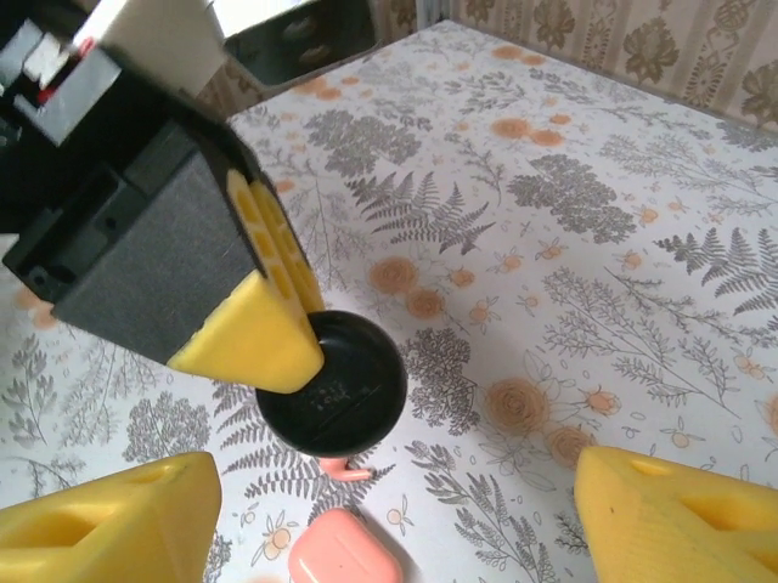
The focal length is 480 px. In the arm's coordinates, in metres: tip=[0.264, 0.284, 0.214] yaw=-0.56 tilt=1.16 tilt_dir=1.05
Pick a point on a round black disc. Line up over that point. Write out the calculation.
Round black disc: pixel (349, 406)
Going straight down, the gripper lands: below the picture
Offset right in the picture ≈ -0.018 m
Offset up in the picture ≈ 0.035 m
Picture right, in the arm's axes = (cos(yaw), sin(yaw)) = (cos(-0.56), sin(-0.56)) = (0.847, -0.531)
Picture up, in the arm's axes = (-sin(yaw), cos(yaw)) = (0.531, 0.847)
Move = offset right · picture right + offset up · picture up = -0.018 · (0.847, -0.531) + 0.035 · (0.531, 0.847) = (0.003, 0.039) m
New position = tip + move = (0.264, 0.284) + (0.003, 0.039) = (0.267, 0.323) m
Distance to move = √(0.003² + 0.039²) = 0.039 m
Already lined up (within 0.02 m)? 0.039 ≥ 0.02, so no
